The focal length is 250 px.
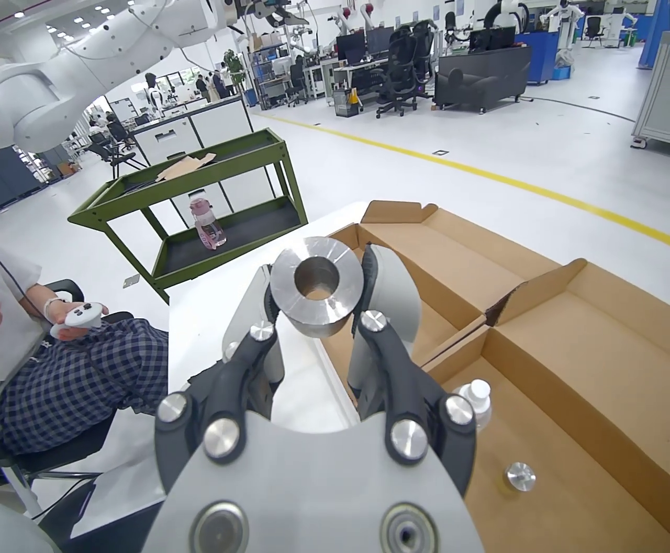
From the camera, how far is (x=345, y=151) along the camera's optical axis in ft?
9.925

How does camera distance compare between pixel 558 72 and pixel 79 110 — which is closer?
pixel 79 110

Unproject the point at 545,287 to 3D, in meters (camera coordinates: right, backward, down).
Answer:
(0.320, -0.339, 0.035)

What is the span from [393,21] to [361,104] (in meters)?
3.296

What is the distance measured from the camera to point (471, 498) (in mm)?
244

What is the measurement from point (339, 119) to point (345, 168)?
2.394 meters

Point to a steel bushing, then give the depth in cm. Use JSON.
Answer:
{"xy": [336, 314], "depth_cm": 10.0}

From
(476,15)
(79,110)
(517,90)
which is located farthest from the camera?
(517,90)

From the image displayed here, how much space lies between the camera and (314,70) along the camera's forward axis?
5.217 metres

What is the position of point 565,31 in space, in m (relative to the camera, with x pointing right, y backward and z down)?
(4.035, -3.514, -3.854)

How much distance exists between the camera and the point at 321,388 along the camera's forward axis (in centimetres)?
37.8

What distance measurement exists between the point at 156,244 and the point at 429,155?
2.672 m

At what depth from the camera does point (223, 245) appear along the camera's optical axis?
1129mm

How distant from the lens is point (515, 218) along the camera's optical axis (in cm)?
145.4

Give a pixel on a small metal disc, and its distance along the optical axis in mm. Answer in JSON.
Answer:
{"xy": [520, 477], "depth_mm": 215}

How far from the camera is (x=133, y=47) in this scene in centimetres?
39.4

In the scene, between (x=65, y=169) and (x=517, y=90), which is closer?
(x=517, y=90)

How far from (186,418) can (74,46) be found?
632mm

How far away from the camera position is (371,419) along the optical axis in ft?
0.202
